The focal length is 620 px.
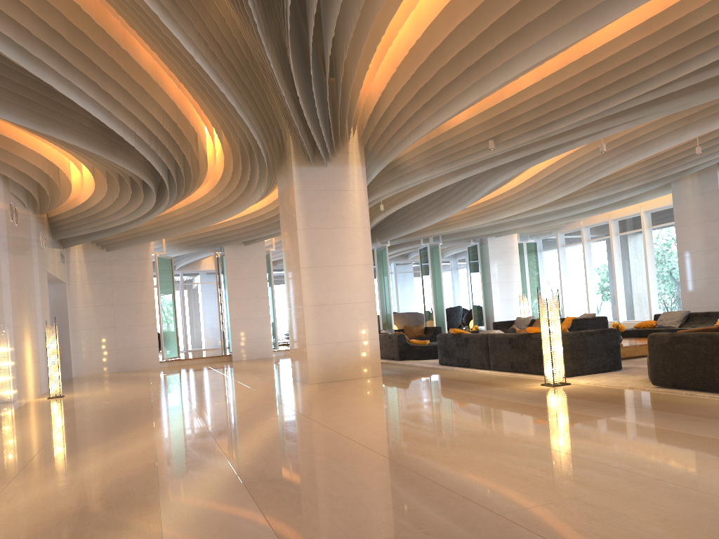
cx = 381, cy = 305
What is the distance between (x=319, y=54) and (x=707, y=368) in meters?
6.71

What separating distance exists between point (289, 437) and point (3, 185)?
25.2ft

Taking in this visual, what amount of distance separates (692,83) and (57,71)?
23.3ft

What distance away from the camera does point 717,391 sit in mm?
5825

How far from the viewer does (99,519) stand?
3.40m

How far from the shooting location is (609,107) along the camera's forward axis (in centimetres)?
825

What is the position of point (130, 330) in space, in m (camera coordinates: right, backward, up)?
(-7.34, -18.22, -0.73)

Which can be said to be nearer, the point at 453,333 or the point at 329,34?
the point at 329,34

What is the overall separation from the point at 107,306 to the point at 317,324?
34.6ft

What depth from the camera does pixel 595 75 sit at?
7.77m

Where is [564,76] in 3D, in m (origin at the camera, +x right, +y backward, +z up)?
(2.36, -8.00, 2.94)

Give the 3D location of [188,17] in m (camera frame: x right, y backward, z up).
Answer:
(-1.65, -5.32, 2.46)

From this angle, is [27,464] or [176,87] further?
[176,87]

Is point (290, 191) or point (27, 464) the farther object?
point (290, 191)

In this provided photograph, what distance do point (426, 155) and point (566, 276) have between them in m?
12.9

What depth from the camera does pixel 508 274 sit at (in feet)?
73.7

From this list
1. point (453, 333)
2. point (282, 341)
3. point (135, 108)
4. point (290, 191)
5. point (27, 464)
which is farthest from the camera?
point (282, 341)

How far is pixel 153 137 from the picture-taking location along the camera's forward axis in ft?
28.8

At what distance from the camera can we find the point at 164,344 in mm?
18680

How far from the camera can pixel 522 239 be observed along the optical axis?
24512 millimetres

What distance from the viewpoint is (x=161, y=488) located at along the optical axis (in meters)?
3.97

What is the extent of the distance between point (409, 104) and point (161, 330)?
41.8ft

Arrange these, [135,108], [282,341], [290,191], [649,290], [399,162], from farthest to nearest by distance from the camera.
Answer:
[282,341], [649,290], [399,162], [290,191], [135,108]
